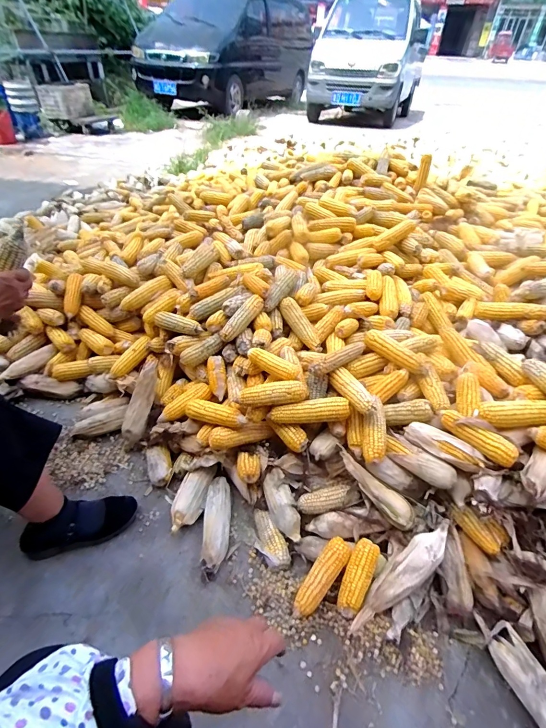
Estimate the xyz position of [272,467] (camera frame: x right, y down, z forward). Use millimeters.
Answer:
(-1, 247, 859)

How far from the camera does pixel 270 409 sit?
856mm

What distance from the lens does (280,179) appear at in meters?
1.86

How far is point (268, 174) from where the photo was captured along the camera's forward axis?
1.91 metres

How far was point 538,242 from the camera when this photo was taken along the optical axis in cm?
136.3

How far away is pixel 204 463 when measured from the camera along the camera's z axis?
2.905 feet

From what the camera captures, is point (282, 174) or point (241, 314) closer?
point (241, 314)

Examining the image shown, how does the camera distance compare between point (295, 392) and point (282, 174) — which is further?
point (282, 174)

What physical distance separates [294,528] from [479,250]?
1.24m

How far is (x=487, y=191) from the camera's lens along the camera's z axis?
7.206ft

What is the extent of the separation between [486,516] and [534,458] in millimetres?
155

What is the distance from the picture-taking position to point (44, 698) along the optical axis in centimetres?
28.9

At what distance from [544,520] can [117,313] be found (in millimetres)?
1232

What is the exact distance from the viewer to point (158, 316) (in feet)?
3.47

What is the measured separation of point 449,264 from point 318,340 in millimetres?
632

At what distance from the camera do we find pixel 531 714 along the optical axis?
0.61 m

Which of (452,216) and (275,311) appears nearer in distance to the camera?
(275,311)

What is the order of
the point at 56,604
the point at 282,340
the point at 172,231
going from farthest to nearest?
1. the point at 172,231
2. the point at 282,340
3. the point at 56,604

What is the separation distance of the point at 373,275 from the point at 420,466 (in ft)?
2.01

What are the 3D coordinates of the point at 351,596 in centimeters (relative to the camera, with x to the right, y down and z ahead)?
(15.3, 45.4, 70.4)

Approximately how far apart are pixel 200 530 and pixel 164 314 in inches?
23.20

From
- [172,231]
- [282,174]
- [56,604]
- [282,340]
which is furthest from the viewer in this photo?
[282,174]

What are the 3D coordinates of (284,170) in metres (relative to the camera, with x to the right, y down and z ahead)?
(0.060, -1.022, 1.908)
